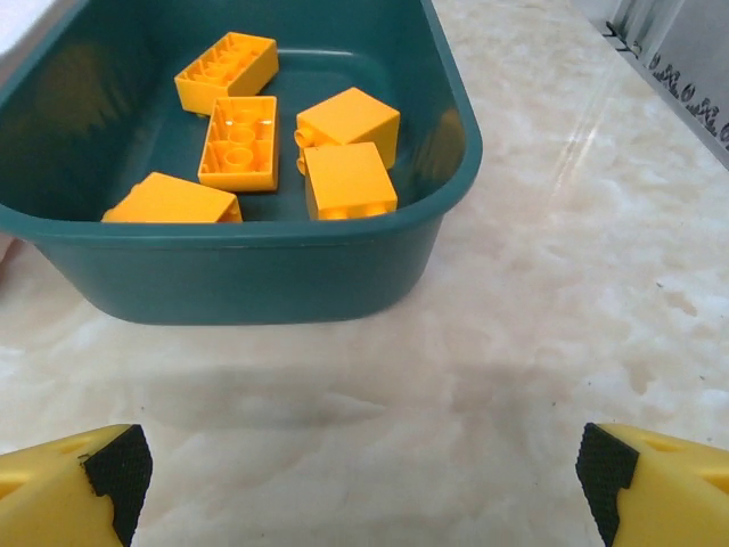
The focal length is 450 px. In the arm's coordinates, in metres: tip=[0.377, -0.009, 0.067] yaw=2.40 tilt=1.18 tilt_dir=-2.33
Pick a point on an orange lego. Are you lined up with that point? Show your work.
Orange lego: pixel (239, 65)
Going straight down, the gripper lands at: (361, 517)
Error right in the image ≈ -0.070 m
Error up in the image ≈ 0.229 m
Image right, in the arm's axes = (cos(yaw), sin(yaw)) = (cos(2.40), sin(2.40)) = (-0.737, 0.675)
Image up, in the arm's axes = (-sin(yaw), cos(yaw)) = (-0.675, -0.737)
Move = error right × image right + error up × image up = -0.070 × (-0.737, 0.675) + 0.229 × (-0.675, -0.737) = (-0.103, -0.216) m
Goal = tip + move = (0.377, -0.009) + (-0.103, -0.216) = (0.274, -0.225) m
Length of the move = √((-0.103)² + (-0.216)²) = 0.239 m
Lined up (within 0.02 m)? 0.239 ≥ 0.02, so no
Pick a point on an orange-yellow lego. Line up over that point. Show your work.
Orange-yellow lego: pixel (163, 198)
Going straight down, the gripper lands at: (361, 517)
Error right in the image ≈ -0.076 m
Error up in the image ≈ 0.100 m
Image right, in the arm's axes = (cos(yaw), sin(yaw)) = (cos(2.40), sin(2.40)) = (-0.737, 0.675)
Image up, in the arm's axes = (-sin(yaw), cos(yaw)) = (-0.675, -0.737)
Move = error right × image right + error up × image up = -0.076 × (-0.737, 0.675) + 0.100 × (-0.675, -0.737) = (-0.011, -0.125) m
Goal = tip + move = (0.377, -0.009) + (-0.011, -0.125) = (0.366, -0.134) m
Length of the move = √((-0.011)² + (-0.125)²) = 0.125 m
Lined up before the move (within 0.02 m)? 0.125 ≥ 0.02, so no
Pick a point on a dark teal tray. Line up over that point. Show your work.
Dark teal tray: pixel (92, 116)
Going straight down, the gripper lands at: (361, 517)
Error right in the image ≈ -0.120 m
Error up in the image ≈ 0.152 m
Image right, in the arm's axes = (cos(yaw), sin(yaw)) = (cos(2.40), sin(2.40)) = (-0.737, 0.675)
Image up, in the arm's axes = (-sin(yaw), cos(yaw)) = (-0.675, -0.737)
Move = error right × image right + error up × image up = -0.120 × (-0.737, 0.675) + 0.152 × (-0.675, -0.737) = (-0.014, -0.193) m
Goal = tip + move = (0.377, -0.009) + (-0.014, -0.193) = (0.363, -0.202) m
Length of the move = √((-0.014)² + (-0.193)²) = 0.194 m
Lined up before the move (within 0.02 m)? 0.194 ≥ 0.02, so no
